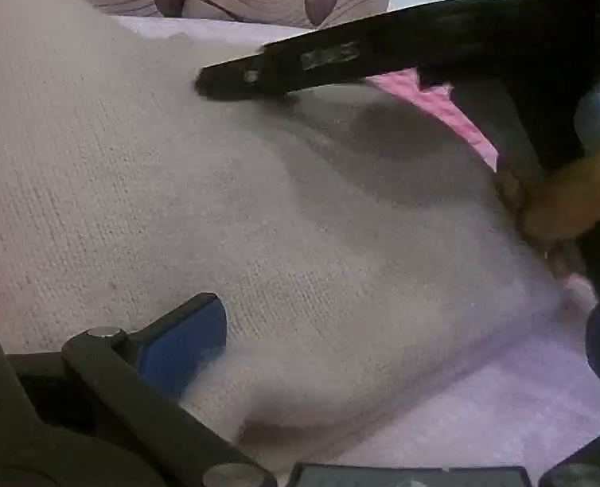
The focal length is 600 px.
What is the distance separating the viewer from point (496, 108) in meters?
0.201

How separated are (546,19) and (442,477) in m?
0.165

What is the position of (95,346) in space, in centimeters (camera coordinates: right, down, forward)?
(-3.7, 1.9, 10.0)

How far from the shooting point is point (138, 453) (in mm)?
75

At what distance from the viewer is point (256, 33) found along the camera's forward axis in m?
0.465

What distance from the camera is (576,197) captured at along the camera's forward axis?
19.8 centimetres

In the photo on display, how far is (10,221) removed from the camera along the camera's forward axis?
0.465ft

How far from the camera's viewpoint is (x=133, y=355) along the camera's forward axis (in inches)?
4.22

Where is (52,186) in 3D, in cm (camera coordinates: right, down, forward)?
(-6.7, -1.3, 14.7)

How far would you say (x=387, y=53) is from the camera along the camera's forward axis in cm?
18.8

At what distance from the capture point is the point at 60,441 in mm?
69

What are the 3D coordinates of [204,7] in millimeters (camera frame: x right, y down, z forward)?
(-91, -204, 482)

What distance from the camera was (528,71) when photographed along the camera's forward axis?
18.9cm

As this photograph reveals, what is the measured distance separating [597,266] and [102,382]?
0.196m
